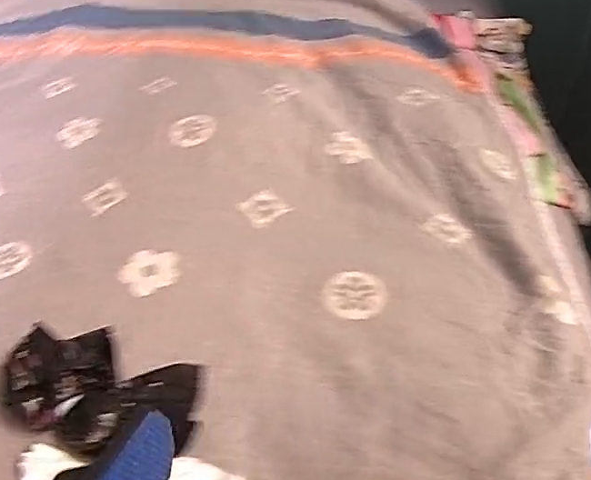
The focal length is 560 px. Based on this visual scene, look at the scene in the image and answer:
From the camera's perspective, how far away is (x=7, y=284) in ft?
1.34

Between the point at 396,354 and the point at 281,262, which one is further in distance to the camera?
the point at 281,262

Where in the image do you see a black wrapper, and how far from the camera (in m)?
[81, 380], 0.311 m

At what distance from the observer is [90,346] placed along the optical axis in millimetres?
327

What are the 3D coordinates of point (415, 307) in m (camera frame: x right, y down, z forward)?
(0.088, 0.050, 0.404)

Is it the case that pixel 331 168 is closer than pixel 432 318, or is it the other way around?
pixel 432 318

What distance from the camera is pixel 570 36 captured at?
1.47m

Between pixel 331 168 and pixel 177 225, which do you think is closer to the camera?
pixel 177 225

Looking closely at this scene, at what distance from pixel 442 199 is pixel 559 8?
1297mm

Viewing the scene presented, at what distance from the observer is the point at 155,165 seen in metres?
0.52

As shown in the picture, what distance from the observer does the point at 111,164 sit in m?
0.53

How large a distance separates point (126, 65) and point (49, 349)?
47.4cm

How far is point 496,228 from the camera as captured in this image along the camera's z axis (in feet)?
1.50

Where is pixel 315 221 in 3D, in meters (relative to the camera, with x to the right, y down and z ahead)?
(0.017, -0.016, 0.476)

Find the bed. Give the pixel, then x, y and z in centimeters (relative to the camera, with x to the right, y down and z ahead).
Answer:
(290,203), at (-0.5, -3.2, 49.3)

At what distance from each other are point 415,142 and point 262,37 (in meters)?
0.32

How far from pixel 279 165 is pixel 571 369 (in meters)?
0.32

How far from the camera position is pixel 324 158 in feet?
1.76

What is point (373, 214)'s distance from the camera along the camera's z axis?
0.49 metres
